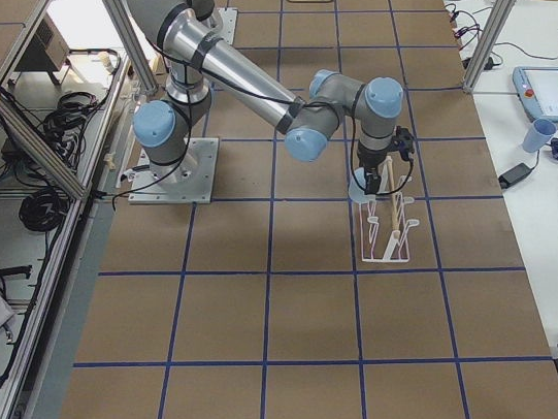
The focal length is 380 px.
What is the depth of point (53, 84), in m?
2.37
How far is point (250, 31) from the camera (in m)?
1.60
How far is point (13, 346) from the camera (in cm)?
161.3
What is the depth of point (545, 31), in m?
1.71
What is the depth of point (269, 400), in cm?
90.6
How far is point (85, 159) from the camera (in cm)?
208.5
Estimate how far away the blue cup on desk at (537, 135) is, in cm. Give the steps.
Opposite edges: (524, 148), (550, 122)
True size ≈ 12.0 cm
Size in pixels = √((550 − 524)² + (148 − 122)²) = 37 px
Distance from the camera = focal length × true size / size in pixels = 380 × 12.0 / 37 = 123.2 cm
